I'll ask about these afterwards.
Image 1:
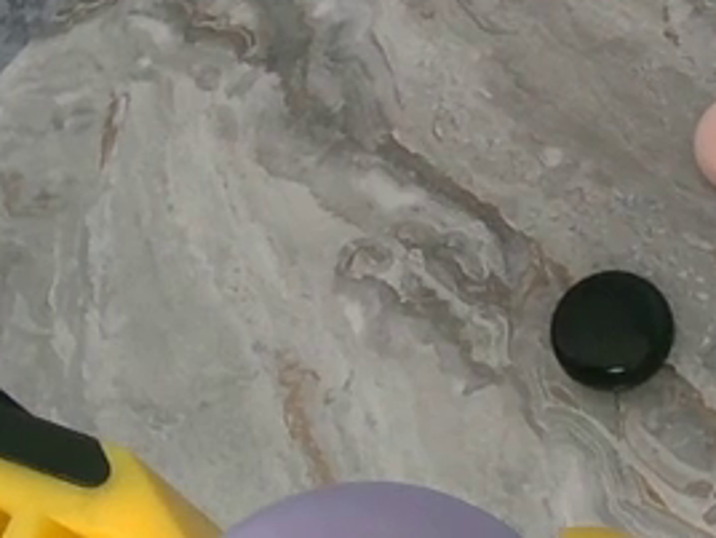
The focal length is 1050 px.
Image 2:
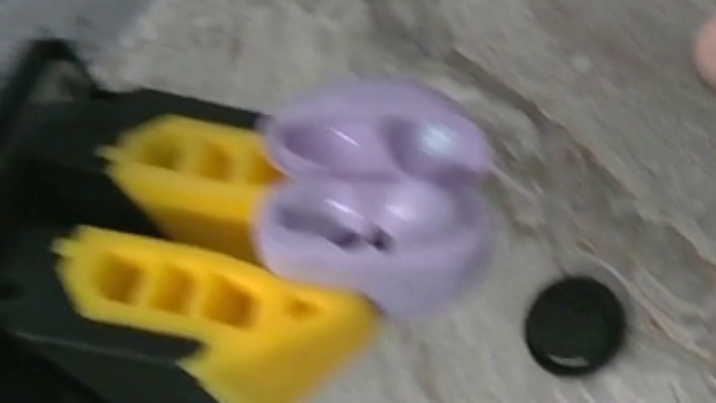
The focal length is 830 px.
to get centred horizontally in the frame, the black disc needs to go left.
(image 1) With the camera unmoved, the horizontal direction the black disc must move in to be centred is left.
